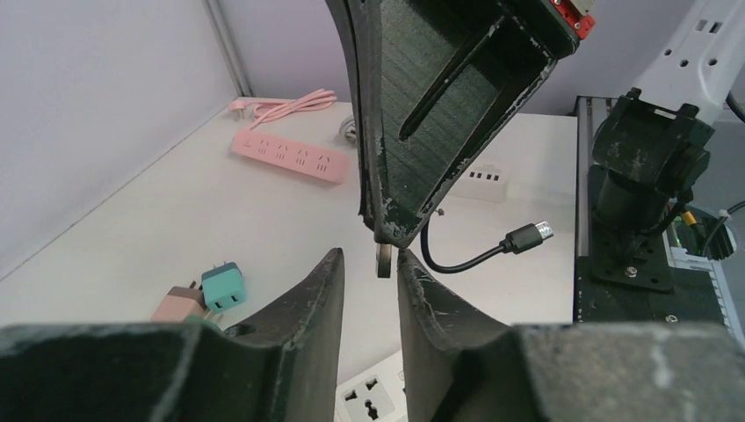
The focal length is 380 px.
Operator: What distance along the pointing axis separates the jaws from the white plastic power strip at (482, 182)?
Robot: 25.5 cm
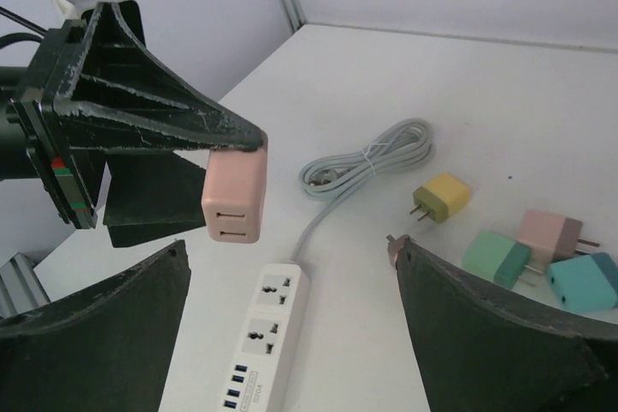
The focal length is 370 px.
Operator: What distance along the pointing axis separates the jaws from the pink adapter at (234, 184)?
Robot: 3.0 cm
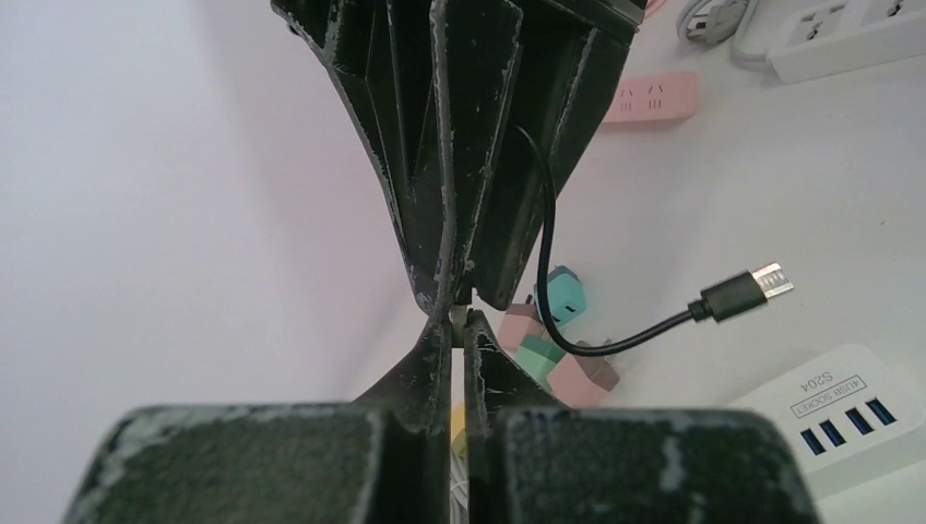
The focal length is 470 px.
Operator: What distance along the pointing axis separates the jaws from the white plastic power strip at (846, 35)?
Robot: 25.8 cm
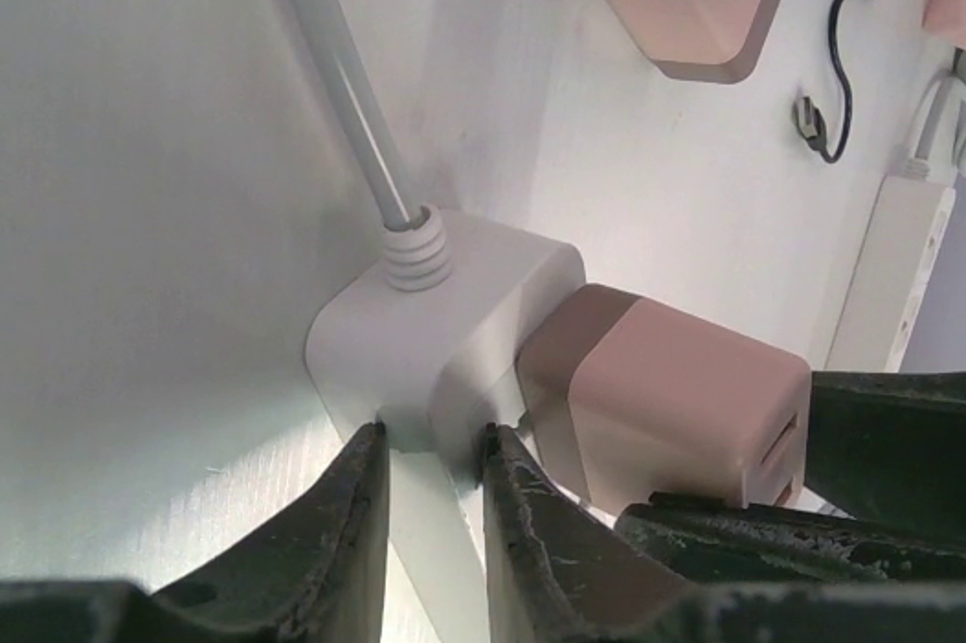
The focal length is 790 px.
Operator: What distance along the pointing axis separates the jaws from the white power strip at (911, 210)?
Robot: 25.3 cm
